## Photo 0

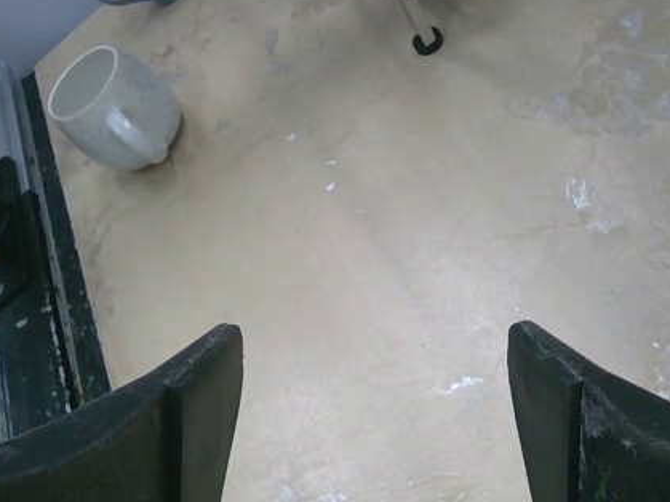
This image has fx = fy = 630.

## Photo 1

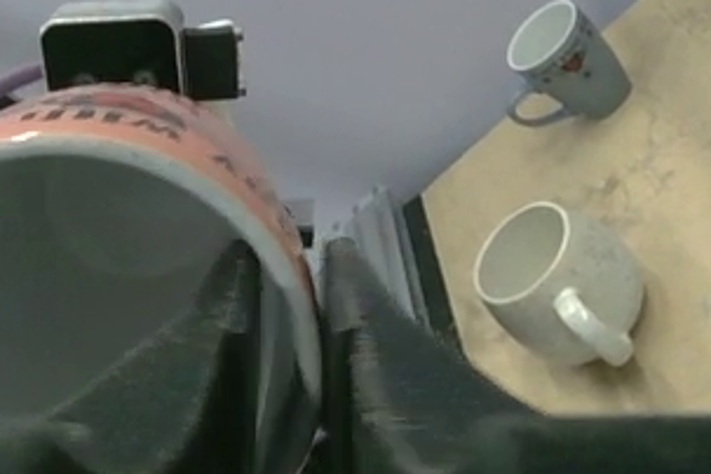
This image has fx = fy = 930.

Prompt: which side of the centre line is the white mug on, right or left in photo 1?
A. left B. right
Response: B

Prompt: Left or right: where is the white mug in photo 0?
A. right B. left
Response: B

